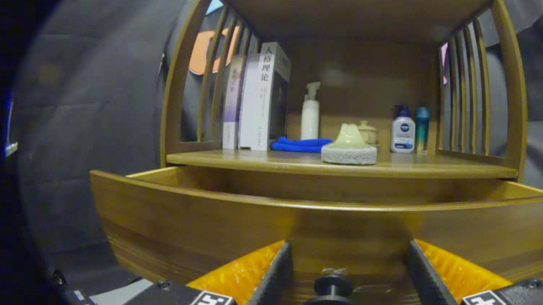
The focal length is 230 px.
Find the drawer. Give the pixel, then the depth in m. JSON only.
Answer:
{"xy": [346, 230], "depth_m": 0.131}

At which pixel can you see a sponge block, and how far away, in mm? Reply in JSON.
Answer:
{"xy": [349, 153], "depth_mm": 263}

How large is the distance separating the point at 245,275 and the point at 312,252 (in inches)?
2.12

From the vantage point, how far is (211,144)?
47.2 centimetres

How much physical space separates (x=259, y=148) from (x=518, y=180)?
1.545ft

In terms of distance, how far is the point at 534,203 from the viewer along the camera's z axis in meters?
0.083

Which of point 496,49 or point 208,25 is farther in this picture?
point 208,25

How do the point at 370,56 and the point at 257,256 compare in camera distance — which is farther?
the point at 370,56

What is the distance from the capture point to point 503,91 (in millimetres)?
545

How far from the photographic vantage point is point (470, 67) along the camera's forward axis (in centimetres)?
30.5

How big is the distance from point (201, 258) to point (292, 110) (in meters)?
0.518

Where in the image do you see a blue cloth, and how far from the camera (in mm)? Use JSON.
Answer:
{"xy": [299, 144], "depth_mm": 474}

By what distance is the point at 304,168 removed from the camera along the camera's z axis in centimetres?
27.2

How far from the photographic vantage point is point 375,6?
0.356 meters

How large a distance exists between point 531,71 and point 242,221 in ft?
3.616

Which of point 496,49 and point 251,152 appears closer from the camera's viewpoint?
point 251,152

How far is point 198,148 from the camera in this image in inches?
16.81

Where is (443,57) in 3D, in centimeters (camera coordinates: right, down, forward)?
(42.2, -29.8, 43.3)

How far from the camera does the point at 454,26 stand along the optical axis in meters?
0.324

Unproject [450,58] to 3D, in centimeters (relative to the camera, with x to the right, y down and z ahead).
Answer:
(40.0, -27.0, 38.4)
